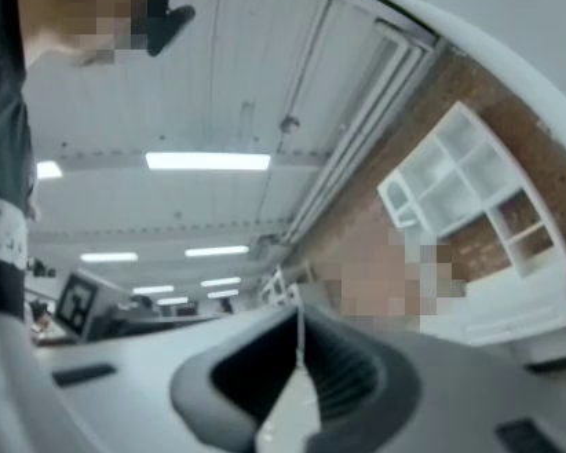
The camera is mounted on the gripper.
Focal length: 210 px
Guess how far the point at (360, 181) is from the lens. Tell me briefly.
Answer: Looks like 2.45 metres.
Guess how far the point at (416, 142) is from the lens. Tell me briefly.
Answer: Looks like 1.60 metres.
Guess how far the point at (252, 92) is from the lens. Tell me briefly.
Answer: Looks like 1.69 metres.
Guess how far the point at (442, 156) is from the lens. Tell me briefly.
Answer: Looks like 1.31 metres.
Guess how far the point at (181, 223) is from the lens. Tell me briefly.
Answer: Looks like 3.50 metres.
